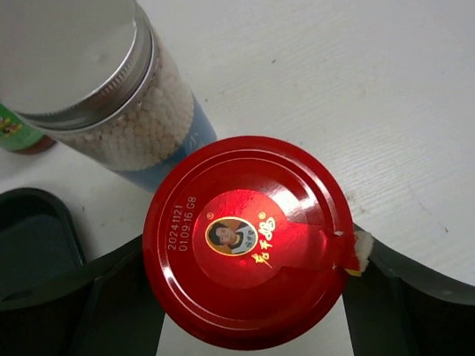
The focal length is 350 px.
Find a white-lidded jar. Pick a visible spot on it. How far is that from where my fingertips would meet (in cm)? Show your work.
Where the fingertips would meet: at (255, 228), depth ≈ 14.9 cm
White-lidded jar: at (83, 69), depth ≈ 10.8 cm
Ahead = object depth - fingertip depth = 10.8 - 14.9 = -4.1 cm
Right of the fingertips ≈ -5.3 cm
Down from the fingertips ≈ -5.5 cm
Straight-line distance = √(ahead² + right² + down²) = √((-4.1)² + (-5.3)² + (-5.5)²) = 8.7 cm
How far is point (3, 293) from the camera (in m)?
0.24
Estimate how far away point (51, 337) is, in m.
0.06
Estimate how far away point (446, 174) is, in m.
0.24
